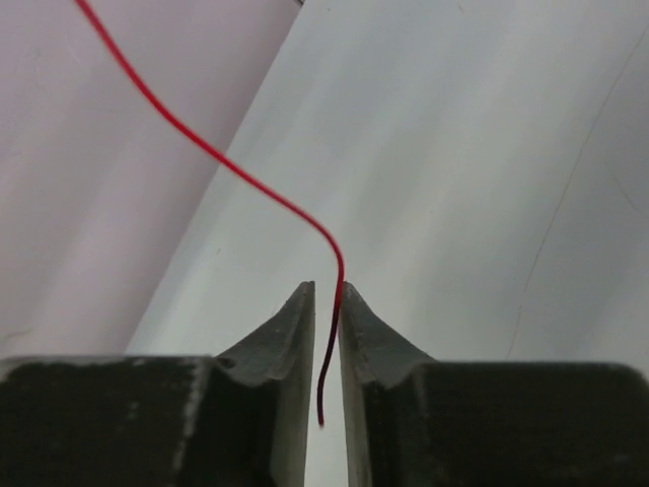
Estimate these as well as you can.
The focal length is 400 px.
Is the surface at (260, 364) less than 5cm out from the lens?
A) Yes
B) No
B) No
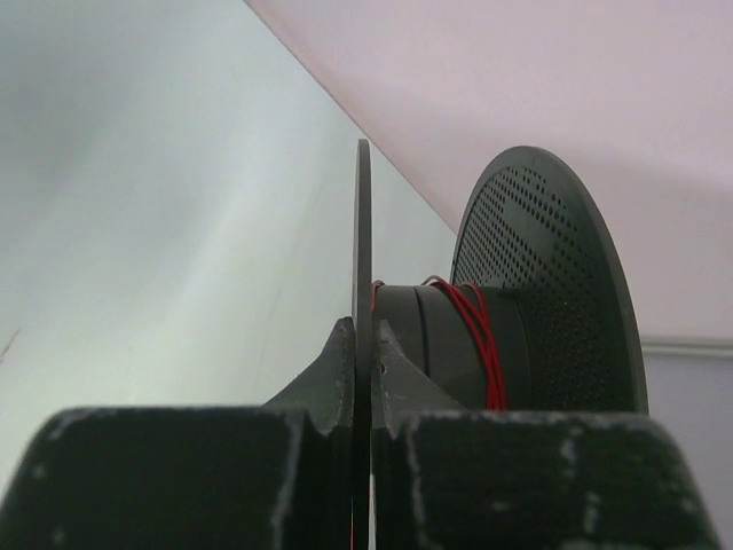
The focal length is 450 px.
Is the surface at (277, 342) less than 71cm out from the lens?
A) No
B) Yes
B) Yes
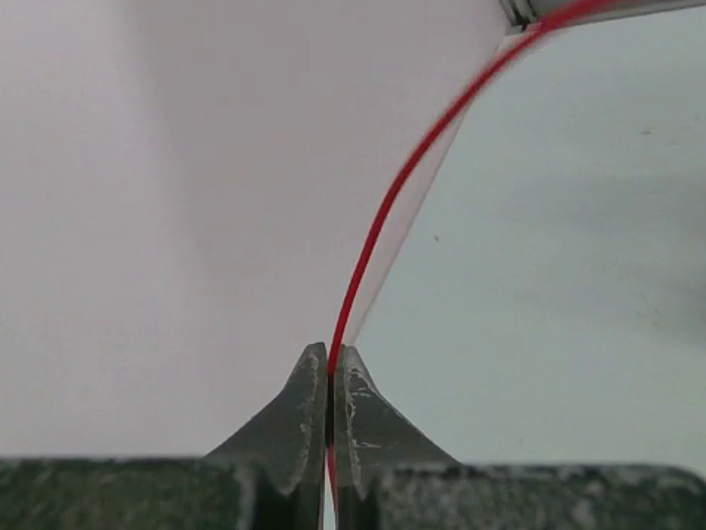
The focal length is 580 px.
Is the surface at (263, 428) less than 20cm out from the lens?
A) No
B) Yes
B) Yes
